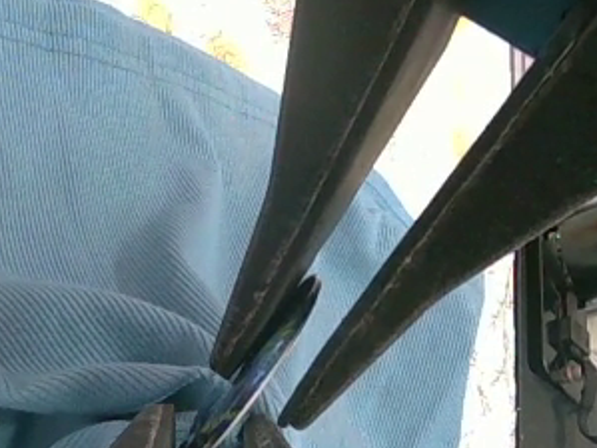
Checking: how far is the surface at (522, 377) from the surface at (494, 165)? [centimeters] 38.1 centimeters
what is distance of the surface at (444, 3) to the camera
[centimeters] 10.4 centimeters
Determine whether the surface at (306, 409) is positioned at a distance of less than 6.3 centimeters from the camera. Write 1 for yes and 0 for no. 0
